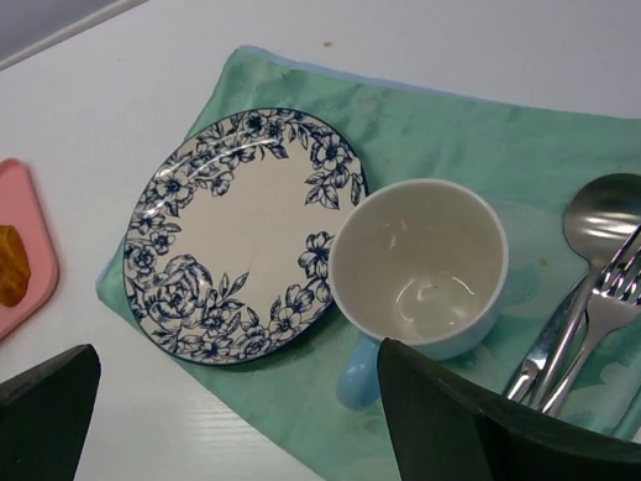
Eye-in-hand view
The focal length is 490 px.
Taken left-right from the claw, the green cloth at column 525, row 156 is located 180 mm right.
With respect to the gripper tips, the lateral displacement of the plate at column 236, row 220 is 8 mm left.
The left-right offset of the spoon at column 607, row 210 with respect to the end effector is 205 mm right.
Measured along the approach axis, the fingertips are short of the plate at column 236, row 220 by 218 mm.
